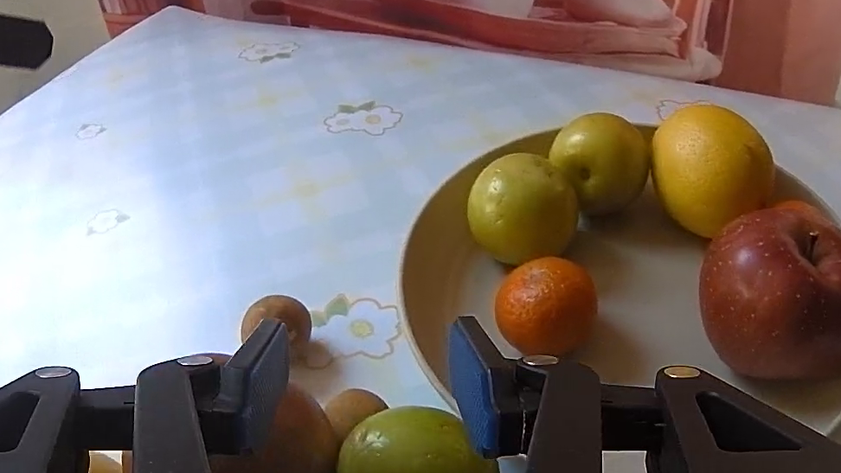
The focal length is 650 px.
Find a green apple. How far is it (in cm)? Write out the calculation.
Location: (520, 209)
Edges: (468, 221), (575, 193)
Apparent size = sqrt((575 - 468)^2 + (221 - 193)^2) = 111 px
True size ≈ 4.5 cm
Depth = focal length * true size / apparent size = 650 * 4.5 / 111 = 26.4 cm
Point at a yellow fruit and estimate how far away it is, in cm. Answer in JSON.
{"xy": [712, 166], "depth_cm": 23.8}
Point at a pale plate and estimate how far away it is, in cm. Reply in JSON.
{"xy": [640, 260], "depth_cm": 25.9}
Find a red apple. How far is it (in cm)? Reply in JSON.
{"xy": [785, 279], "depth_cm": 17.0}
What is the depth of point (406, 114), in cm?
38.6
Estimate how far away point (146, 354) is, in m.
0.259
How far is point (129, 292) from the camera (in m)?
0.290
